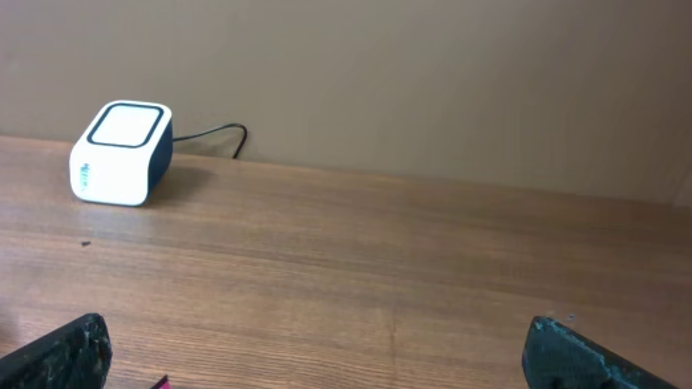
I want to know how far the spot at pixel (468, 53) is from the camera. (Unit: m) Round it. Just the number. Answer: 0.57
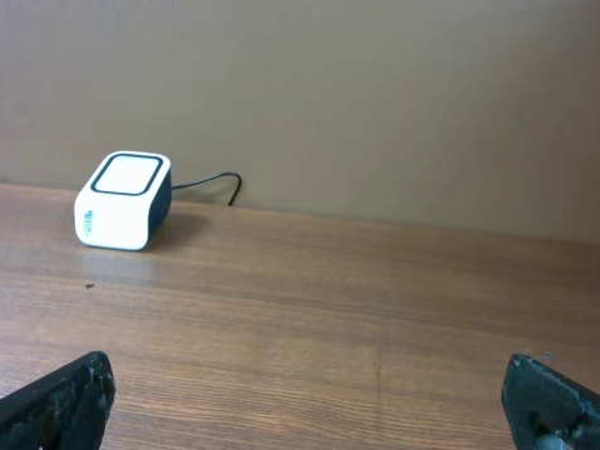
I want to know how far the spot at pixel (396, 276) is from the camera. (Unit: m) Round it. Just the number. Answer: 0.49
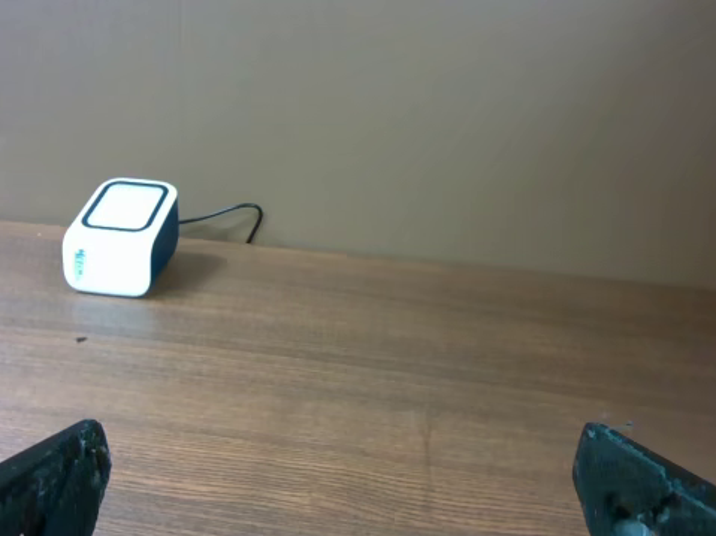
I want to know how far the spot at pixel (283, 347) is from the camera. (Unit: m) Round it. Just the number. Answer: 0.43
